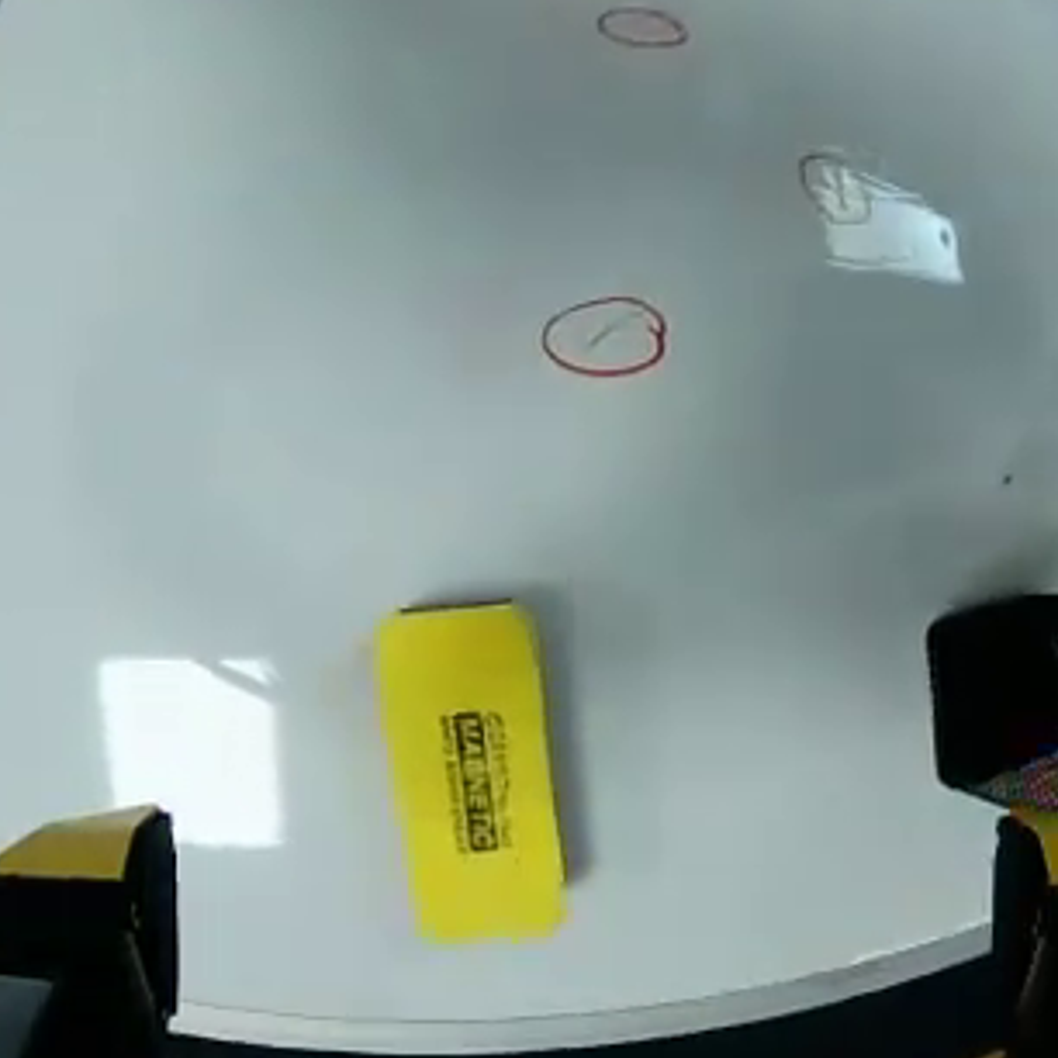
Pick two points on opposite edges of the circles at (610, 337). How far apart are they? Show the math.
Actual span ≈ 4.5 cm
Endpoints: (541, 337), (665, 337)
Span in the image = 665 - 541 = 124 px
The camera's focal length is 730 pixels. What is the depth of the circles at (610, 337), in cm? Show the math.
Distance from the camera = focal length × actual span / span in the image = 730 × 4.5 / 124 = 26.5 cm
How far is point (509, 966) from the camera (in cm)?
22.9
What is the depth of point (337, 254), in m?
0.246
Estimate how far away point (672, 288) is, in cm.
26.3
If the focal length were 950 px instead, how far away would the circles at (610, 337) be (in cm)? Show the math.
Distance from the camera = focal length × actual span / span in the image = 950 × 4.5 / 124 = 34.5 cm
